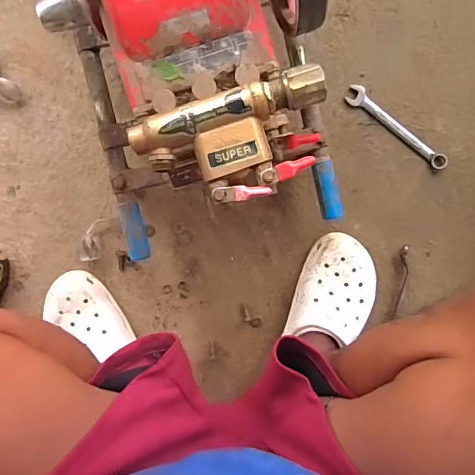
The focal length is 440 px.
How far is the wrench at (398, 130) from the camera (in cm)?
64.1
